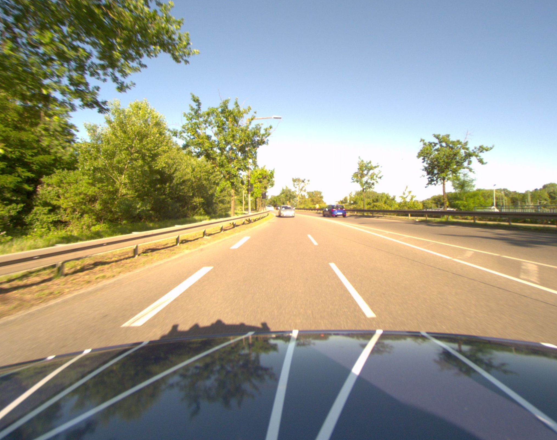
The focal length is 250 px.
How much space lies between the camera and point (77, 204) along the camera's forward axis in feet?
45.8

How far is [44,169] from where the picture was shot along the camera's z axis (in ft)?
49.4

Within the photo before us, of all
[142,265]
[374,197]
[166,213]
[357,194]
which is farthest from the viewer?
[357,194]

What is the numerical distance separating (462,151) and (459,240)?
821cm

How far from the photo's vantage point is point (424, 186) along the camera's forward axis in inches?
754

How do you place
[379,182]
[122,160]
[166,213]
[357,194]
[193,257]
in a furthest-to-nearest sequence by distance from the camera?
1. [357,194]
2. [379,182]
3. [166,213]
4. [122,160]
5. [193,257]

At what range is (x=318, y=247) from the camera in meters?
9.29

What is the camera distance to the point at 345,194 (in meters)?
46.9

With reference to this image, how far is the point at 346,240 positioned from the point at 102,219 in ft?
47.5

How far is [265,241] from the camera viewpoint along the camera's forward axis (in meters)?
11.4

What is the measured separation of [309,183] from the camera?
213 feet

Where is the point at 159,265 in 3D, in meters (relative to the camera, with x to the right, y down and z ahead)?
(-3.14, 1.21, 7.02)

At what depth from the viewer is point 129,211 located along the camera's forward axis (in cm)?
1568

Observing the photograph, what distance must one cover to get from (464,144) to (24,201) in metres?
25.9

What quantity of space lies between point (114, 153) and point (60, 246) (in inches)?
296

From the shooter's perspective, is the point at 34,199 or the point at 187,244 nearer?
the point at 187,244

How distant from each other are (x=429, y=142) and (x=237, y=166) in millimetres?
13254

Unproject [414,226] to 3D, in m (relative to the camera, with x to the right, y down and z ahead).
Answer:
(8.27, 0.41, 14.43)

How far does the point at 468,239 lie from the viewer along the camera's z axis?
9465 mm

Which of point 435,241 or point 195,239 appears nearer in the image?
point 435,241

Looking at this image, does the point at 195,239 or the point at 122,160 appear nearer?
the point at 195,239

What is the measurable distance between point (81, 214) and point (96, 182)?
80.4 inches

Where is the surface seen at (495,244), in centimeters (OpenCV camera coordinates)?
(765, 88, 825)
